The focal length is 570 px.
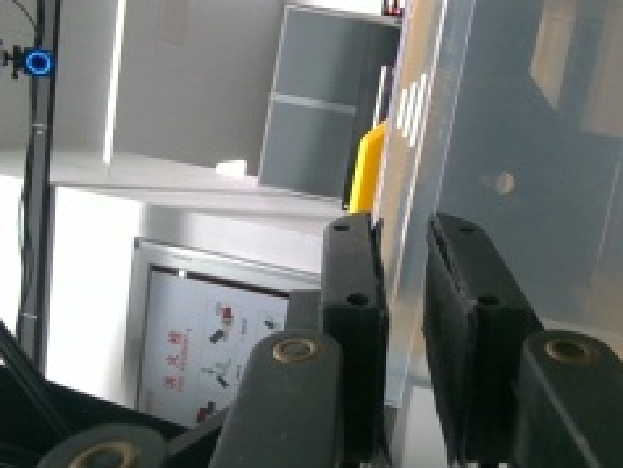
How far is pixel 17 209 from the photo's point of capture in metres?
1.672

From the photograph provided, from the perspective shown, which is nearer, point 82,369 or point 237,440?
point 237,440

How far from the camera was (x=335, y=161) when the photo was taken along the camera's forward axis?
212.9cm

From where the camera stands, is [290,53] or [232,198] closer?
[232,198]

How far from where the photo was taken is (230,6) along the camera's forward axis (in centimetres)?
287.5

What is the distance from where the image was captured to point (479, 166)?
0.578 feet

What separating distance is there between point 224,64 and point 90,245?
152.2cm

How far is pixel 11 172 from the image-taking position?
1.685 meters

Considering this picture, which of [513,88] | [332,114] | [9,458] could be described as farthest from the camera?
[332,114]

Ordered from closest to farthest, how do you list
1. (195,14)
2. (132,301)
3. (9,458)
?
(9,458)
(132,301)
(195,14)

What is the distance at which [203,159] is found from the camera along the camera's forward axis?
291.8cm

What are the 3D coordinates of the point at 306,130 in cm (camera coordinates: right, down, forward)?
(-1.6, -39.1, 215.2)

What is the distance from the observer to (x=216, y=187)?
208.1 cm

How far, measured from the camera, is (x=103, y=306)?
1.723m

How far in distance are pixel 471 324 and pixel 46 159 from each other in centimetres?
175.1

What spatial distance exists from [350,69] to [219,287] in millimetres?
965

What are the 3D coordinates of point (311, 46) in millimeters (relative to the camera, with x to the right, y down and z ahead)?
(3, -695, 2107)

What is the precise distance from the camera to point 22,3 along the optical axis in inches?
62.49

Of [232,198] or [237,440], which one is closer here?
[237,440]

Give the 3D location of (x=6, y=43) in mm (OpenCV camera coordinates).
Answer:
(-806, -506, 1546)

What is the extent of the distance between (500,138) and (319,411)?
136 millimetres

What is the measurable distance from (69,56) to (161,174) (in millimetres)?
531

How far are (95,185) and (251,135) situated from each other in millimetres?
1573
